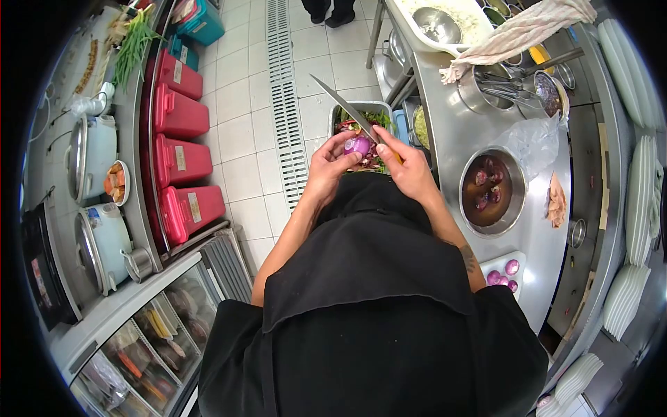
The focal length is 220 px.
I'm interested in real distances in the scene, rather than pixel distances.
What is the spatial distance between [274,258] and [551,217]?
93.2 cm

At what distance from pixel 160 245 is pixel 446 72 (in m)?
1.41

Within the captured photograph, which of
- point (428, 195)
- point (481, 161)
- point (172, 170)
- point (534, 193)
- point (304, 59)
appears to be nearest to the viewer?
point (428, 195)

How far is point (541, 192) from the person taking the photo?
551 millimetres

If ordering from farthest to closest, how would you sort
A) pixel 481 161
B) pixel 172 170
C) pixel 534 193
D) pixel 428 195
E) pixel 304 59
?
pixel 304 59
pixel 172 170
pixel 534 193
pixel 481 161
pixel 428 195

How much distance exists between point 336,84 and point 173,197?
47.34 inches

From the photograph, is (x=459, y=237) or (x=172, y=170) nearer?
(x=459, y=237)

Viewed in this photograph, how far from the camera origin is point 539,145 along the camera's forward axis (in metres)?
0.43

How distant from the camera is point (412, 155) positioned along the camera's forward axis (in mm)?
333

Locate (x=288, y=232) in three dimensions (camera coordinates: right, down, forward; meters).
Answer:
(-0.112, 0.033, 0.376)

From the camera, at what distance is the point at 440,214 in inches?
13.59

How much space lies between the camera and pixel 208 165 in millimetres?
1297

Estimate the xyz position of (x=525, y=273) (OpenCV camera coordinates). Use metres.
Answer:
(0.681, 0.234, 0.609)

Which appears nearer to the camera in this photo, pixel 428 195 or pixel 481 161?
pixel 428 195

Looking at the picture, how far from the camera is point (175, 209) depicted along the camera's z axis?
0.85 metres

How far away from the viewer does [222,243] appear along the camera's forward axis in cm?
118.2

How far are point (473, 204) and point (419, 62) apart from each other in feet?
1.38

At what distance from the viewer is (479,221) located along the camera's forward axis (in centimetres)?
51.6

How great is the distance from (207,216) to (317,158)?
1.11 metres

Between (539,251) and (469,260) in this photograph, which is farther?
(539,251)

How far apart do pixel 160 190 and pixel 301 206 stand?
104.9 cm

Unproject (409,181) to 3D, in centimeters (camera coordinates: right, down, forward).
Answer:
(9.3, -5.1, 33.2)

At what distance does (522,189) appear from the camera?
46.5 centimetres
